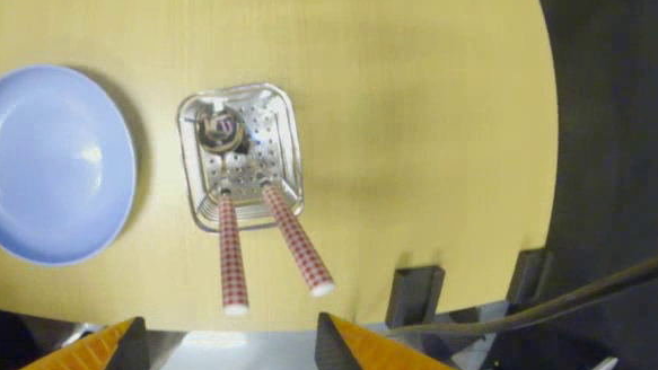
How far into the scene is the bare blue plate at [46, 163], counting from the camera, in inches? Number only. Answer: 10.9
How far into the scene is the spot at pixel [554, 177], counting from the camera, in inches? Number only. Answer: 16.4
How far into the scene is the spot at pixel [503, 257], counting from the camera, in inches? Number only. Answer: 16.5
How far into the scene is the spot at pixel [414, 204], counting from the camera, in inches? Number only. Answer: 14.7
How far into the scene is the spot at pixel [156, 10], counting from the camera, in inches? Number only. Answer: 11.1
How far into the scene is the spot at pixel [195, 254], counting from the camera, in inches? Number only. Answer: 13.2
